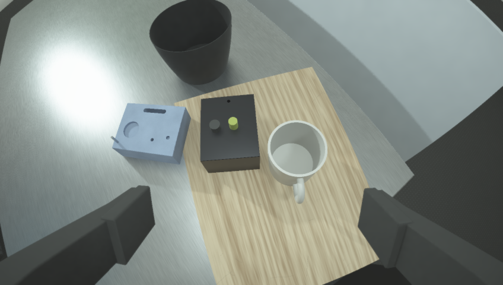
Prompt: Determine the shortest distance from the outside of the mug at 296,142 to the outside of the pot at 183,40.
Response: 6.5 inches

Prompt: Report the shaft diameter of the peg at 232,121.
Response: 0.5 inches

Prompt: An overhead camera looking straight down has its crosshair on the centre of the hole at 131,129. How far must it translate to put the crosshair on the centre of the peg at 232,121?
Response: 7.3 inches

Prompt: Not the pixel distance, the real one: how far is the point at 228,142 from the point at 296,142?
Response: 4.8 inches

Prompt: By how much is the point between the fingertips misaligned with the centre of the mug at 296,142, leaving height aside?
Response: 5.0 inches

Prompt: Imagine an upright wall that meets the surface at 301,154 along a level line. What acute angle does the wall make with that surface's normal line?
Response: 0°

